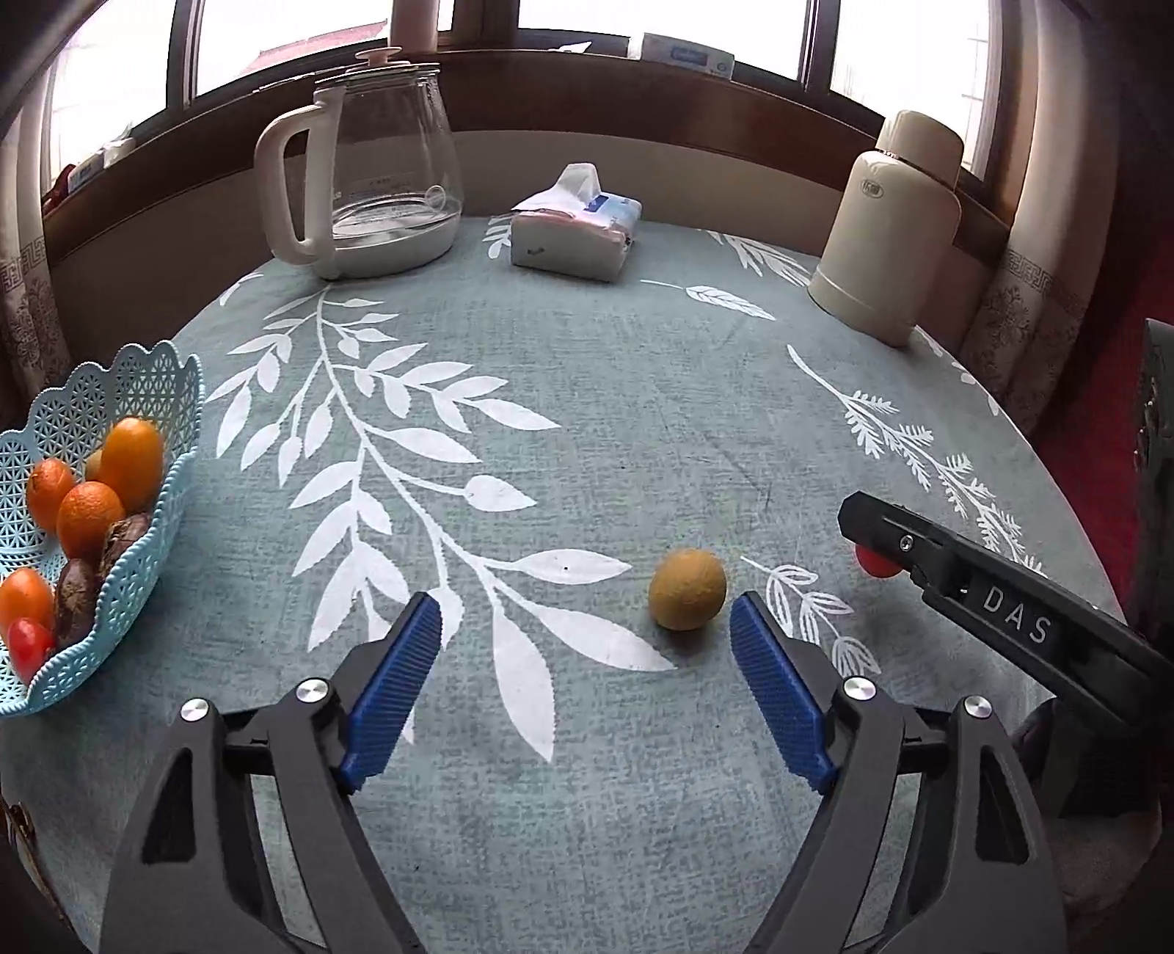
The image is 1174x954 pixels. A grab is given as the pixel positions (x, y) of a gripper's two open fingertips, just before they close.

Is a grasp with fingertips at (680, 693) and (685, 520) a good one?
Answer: Yes

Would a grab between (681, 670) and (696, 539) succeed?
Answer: Yes

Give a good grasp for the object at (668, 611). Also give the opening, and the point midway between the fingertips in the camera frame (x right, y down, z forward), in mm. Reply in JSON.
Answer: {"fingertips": [[627, 564], [737, 633]], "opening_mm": 48, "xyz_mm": [36, 42, 155]}

